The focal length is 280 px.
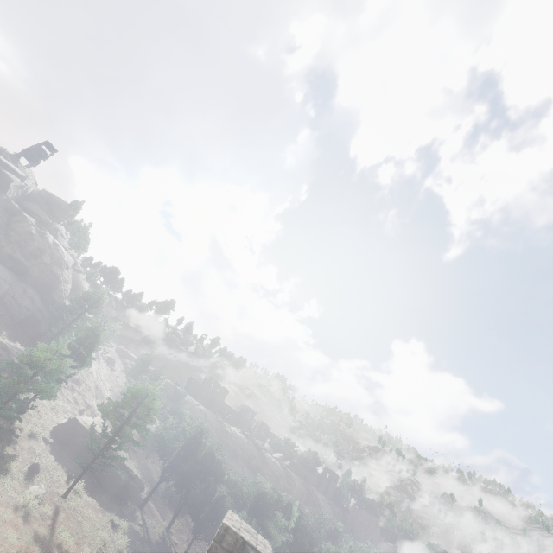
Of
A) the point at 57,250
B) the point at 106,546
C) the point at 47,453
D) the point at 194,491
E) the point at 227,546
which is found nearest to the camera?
the point at 227,546

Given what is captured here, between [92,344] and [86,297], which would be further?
[86,297]

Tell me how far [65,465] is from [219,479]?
19.9 m

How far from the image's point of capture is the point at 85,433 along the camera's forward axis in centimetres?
3228

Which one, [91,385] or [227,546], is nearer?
[227,546]

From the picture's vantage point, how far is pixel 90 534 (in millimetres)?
23406

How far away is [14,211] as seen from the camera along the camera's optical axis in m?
48.4

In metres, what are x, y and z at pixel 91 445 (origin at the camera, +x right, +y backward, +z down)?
(-17.17, -25.61, 15.65)

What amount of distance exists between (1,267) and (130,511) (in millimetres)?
36692

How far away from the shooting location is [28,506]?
20562mm

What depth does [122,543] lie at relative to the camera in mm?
25875

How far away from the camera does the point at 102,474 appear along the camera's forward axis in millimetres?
31922

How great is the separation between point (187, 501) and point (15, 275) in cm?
4174

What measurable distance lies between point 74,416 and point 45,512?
20389mm

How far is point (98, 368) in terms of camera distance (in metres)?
60.2

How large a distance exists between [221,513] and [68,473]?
724 inches

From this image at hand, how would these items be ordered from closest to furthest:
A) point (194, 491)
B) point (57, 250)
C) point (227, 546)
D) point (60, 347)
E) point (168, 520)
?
point (227, 546)
point (60, 347)
point (194, 491)
point (168, 520)
point (57, 250)

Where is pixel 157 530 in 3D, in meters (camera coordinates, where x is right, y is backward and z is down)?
(-14.78, -34.41, 31.56)

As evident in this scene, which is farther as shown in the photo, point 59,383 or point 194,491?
point 194,491

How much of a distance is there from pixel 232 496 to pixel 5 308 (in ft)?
135

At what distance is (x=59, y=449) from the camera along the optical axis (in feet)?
96.6

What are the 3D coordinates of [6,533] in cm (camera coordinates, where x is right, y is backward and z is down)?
(-1768, -1811, 1684)

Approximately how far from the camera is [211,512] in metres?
34.6
